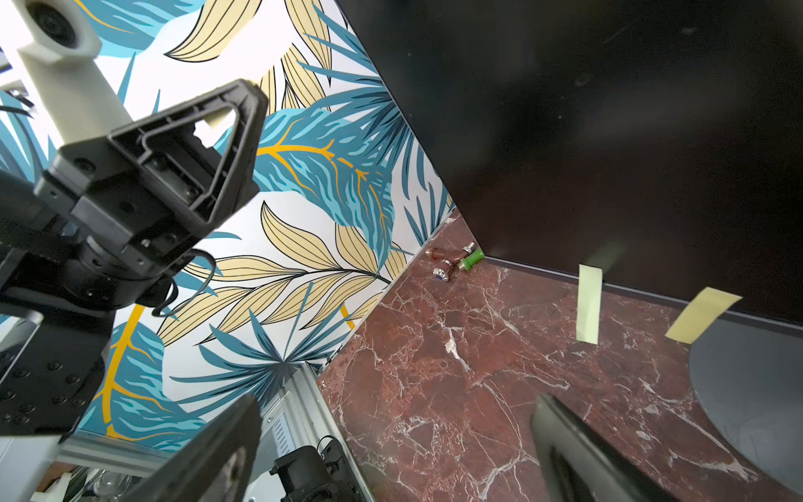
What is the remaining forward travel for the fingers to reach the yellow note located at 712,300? About 124 millimeters along the axis.
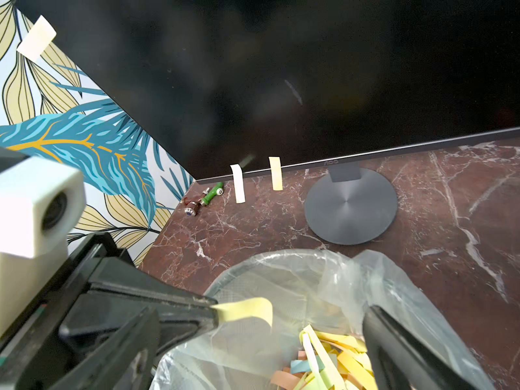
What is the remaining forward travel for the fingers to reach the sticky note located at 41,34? About 277 millimeters along the axis.
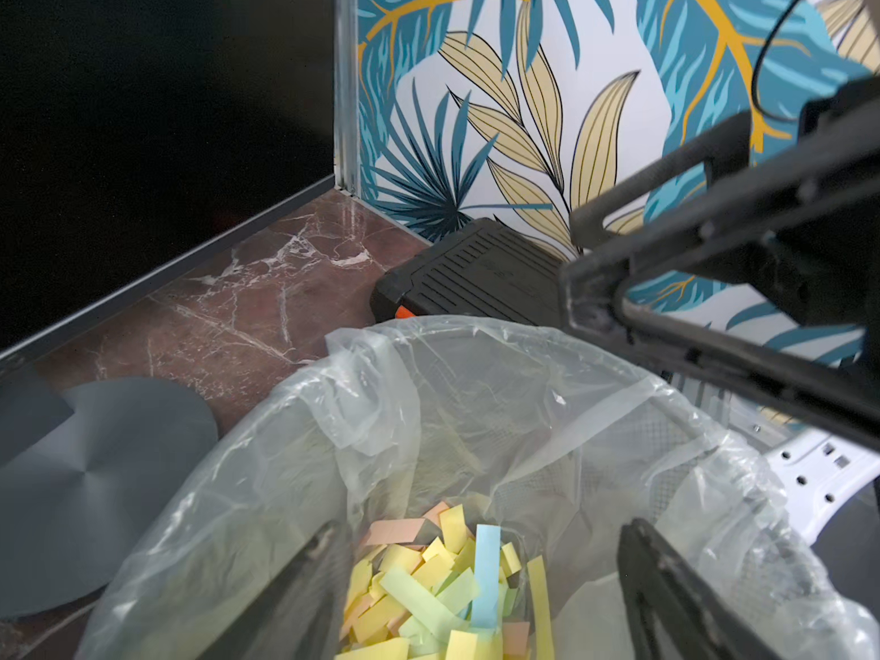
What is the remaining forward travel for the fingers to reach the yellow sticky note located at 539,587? About 104 millimeters along the axis.
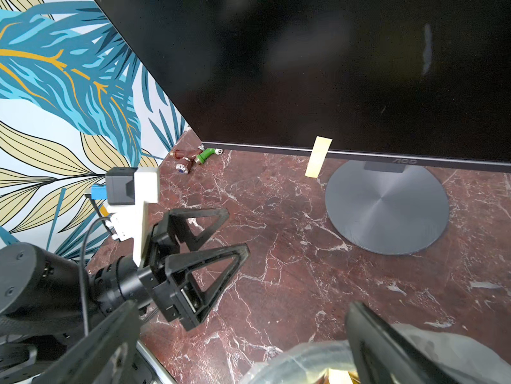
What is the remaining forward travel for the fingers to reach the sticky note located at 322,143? About 219 millimeters along the axis.
